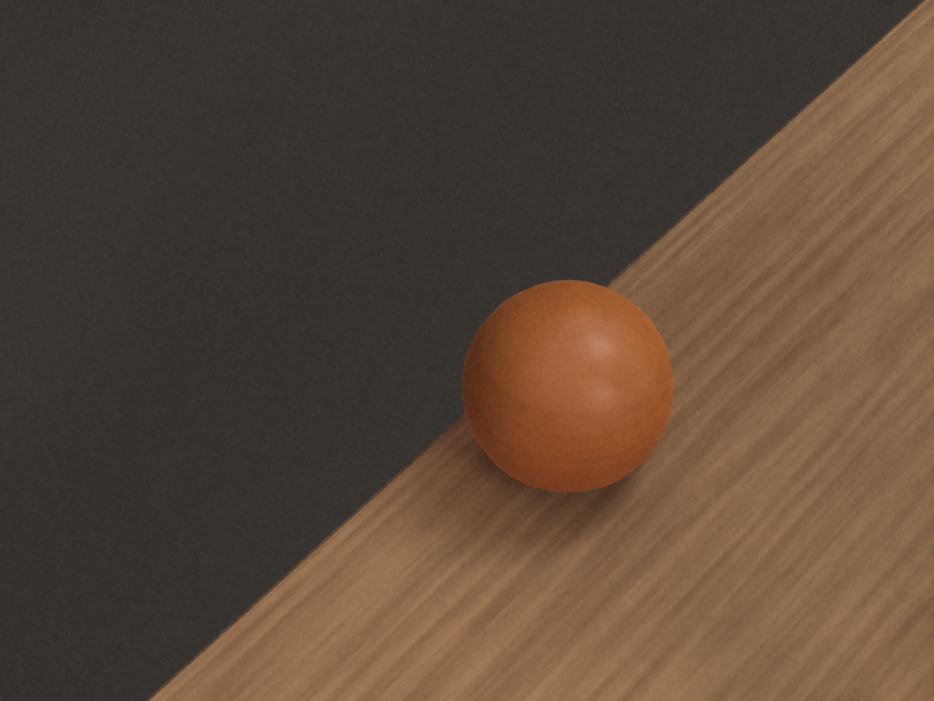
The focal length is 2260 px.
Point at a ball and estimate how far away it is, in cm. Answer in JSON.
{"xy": [567, 387], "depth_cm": 67.8}
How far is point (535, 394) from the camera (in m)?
0.680
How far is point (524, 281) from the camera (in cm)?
118.8
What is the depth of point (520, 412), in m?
0.683
